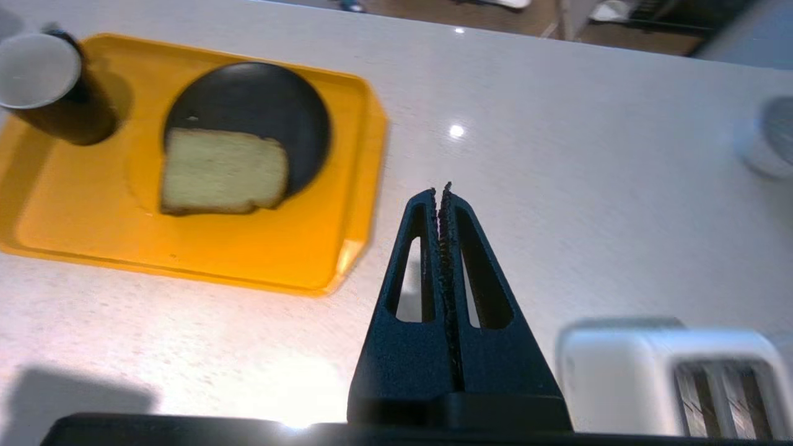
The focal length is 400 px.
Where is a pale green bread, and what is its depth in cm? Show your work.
Pixel: (227, 166)
Opposite edges: (164, 170), (287, 178)
Apparent size = √((287 − 164)² + (178 − 170)²) = 123 px
Physical size ≈ 13.5 cm
Depth = focal length × physical size ÷ apparent size = 400 × 13.5 ÷ 123 = 43.9 cm
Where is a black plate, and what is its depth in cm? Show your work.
Pixel: (251, 98)
Opposite edges: (186, 88), (327, 149)
Apparent size = √((327 − 186)² + (149 − 88)²) = 154 px
Physical size ≈ 19.6 cm
Depth = focal length × physical size ÷ apparent size = 400 × 19.6 ÷ 154 = 50.9 cm
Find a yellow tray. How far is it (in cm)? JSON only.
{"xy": [81, 217], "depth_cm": 45.6}
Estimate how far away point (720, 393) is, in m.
0.316
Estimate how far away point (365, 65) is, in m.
0.571
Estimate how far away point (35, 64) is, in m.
0.433
